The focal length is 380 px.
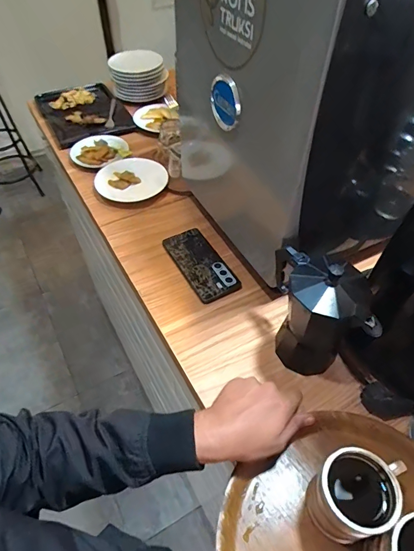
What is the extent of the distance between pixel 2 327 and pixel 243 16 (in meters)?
1.825

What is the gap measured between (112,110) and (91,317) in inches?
42.11

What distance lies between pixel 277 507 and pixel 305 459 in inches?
2.64

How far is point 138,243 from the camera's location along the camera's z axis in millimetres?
727

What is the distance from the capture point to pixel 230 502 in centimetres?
43.1

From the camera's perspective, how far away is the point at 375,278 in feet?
1.726

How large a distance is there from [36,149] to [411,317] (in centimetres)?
246.4

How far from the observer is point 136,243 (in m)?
0.728

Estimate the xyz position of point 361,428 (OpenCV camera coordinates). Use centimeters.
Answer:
(19.9, 19.7, 48.7)

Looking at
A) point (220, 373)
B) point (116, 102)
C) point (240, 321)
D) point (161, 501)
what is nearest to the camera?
point (220, 373)

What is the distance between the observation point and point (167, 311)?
24.39 inches

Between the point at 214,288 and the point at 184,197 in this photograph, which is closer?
the point at 214,288

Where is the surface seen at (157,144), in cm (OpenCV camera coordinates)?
(-12.2, -32.2, 92.7)

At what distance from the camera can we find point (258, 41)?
0.419 m

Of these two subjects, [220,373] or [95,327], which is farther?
[95,327]

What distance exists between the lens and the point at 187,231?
2.402 feet

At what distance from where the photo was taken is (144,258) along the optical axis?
2.298 feet

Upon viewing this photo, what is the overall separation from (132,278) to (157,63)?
2.296 feet

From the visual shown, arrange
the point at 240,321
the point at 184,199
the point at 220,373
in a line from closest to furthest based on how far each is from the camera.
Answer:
the point at 220,373 → the point at 240,321 → the point at 184,199

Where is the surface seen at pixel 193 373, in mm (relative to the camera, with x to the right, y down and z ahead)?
(-19, 143, 548)

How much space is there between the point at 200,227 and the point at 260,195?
13.7 centimetres

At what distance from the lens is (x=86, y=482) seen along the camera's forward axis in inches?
15.62

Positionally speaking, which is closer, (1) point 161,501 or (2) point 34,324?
(1) point 161,501
